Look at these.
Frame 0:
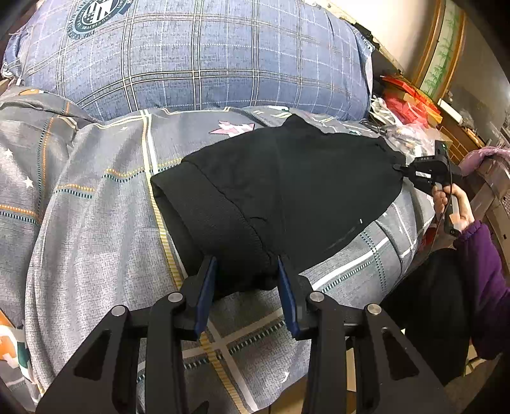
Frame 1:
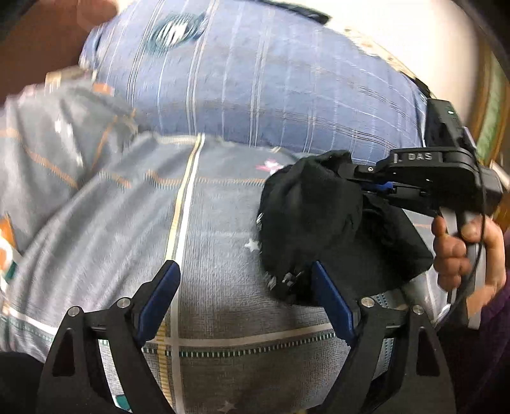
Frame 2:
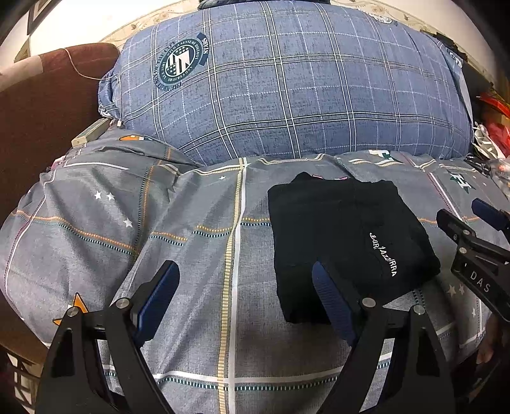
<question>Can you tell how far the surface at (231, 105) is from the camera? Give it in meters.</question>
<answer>0.396</answer>
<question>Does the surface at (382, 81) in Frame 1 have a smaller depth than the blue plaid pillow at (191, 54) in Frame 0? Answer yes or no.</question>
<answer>No</answer>
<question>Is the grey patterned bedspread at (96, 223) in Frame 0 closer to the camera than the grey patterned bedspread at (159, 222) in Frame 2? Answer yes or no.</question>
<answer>Yes</answer>
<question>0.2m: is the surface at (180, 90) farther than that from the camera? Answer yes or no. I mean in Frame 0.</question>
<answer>Yes</answer>
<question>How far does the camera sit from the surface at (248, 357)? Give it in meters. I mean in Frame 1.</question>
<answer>0.115</answer>
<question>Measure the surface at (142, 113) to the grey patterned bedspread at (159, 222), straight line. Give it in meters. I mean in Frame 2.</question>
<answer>0.320</answer>
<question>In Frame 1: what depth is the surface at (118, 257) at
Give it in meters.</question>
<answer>0.147</answer>
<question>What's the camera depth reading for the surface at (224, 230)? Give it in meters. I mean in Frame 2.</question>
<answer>0.274</answer>
